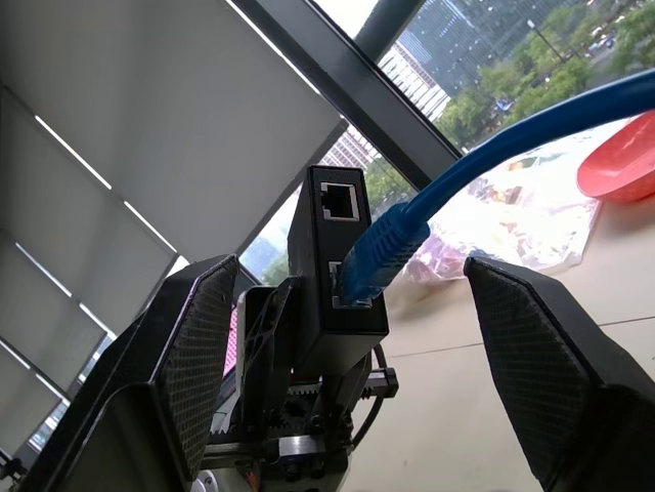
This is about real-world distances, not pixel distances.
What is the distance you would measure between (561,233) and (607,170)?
3.23 inches

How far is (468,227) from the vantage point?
53.9 cm

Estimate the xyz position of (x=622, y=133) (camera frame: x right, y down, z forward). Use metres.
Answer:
(0.321, -0.118, 0.425)

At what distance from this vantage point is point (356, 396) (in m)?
0.161

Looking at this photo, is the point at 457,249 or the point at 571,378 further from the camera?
the point at 457,249

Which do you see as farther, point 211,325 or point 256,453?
point 256,453

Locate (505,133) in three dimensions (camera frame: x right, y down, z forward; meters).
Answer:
(0.033, -0.020, 0.072)

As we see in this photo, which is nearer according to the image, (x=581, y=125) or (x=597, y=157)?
(x=581, y=125)

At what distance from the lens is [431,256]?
0.554m

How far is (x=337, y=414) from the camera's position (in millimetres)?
164

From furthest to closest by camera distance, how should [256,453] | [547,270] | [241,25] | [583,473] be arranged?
[241,25] → [547,270] → [256,453] → [583,473]

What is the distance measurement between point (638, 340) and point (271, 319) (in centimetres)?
25.8

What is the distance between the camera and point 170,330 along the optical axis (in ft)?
0.216

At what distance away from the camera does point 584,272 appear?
0.374m

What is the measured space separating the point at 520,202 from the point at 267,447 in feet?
1.472

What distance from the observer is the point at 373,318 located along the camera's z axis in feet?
0.379

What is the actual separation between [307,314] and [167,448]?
67 mm

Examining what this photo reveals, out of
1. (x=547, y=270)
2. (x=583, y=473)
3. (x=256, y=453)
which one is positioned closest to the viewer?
(x=583, y=473)

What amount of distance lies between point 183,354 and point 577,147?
21.71 inches

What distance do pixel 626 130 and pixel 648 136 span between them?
20 millimetres

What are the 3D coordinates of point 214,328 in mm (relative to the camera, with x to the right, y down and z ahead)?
(-21, 16, 80)

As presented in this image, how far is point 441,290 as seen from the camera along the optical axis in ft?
1.918

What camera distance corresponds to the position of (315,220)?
12.9cm
